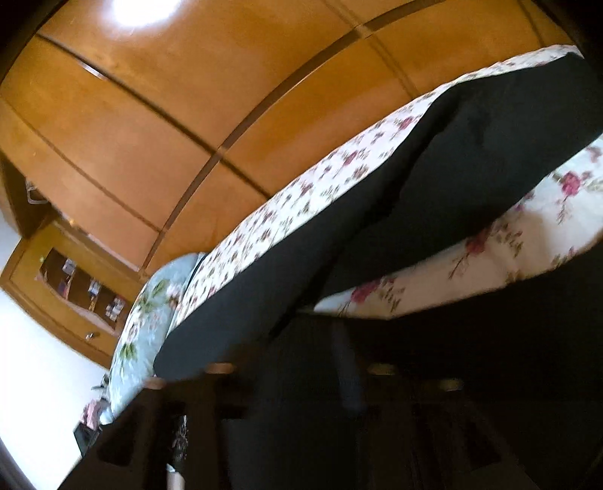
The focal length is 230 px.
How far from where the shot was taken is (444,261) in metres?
0.142

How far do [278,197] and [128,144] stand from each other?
1.439 feet

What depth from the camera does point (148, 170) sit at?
0.488 metres

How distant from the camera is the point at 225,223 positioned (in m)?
0.619

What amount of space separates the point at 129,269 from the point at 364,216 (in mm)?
2410

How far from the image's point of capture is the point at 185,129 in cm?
40.2

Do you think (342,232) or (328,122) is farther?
(328,122)

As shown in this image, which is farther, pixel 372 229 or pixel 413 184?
pixel 372 229

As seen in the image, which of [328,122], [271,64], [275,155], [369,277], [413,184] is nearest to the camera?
[413,184]

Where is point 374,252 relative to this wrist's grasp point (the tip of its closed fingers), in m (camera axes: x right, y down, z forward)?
(0.059, -0.044, 0.051)

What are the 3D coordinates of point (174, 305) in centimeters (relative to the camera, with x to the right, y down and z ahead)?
(-37.2, 12.8, 60.5)

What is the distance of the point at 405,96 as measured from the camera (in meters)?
0.305

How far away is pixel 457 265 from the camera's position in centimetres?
13.3

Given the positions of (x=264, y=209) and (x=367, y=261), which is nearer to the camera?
(x=367, y=261)

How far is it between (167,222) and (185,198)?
0.143 m

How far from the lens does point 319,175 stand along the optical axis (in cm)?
37.1

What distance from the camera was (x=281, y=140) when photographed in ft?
1.376

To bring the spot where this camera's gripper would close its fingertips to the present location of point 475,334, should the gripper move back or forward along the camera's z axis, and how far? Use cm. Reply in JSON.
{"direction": "back", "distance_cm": 4.2}

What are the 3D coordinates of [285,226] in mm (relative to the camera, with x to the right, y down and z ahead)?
(-22, -54, 359)

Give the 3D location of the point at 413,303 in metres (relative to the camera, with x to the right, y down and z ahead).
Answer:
(0.079, 0.029, 0.145)

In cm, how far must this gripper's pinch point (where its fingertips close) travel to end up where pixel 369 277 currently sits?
8.0

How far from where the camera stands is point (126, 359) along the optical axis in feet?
1.592

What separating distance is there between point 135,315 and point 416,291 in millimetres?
764

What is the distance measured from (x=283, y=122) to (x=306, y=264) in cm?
34.1

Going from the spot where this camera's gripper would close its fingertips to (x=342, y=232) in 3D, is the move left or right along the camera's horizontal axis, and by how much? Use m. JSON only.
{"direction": "right", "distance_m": 0.032}

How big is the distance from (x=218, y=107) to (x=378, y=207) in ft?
1.312

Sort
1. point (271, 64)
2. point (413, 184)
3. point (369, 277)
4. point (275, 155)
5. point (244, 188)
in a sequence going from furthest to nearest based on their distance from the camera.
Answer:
1. point (244, 188)
2. point (275, 155)
3. point (271, 64)
4. point (369, 277)
5. point (413, 184)
